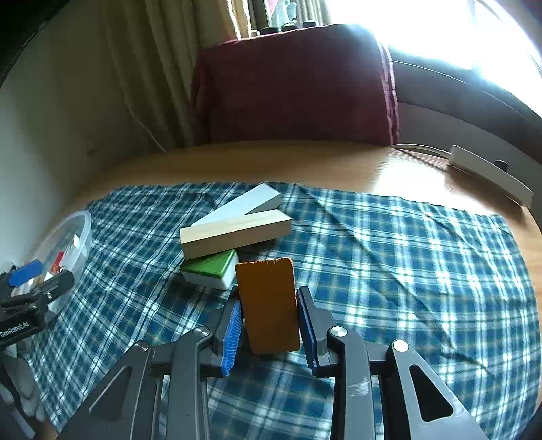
Where in the image do you see an orange block, and how far from the camera (in millimetres)?
(268, 303), 107 mm
Estimate the distance from the camera to the wooden table located at (305, 162). In millimetres, please. Use a full sentence.
Relative to the camera, the wooden table located at (305, 162) sits at a depth of 276 mm.
Distance of the pale wooden bar located at (234, 232) relative to the spot at pixel (424, 188)? In millimetres, please. Use a full sentence.
From the spot at pixel (424, 188) to the pale wooden bar located at (234, 232) it is 225 mm.
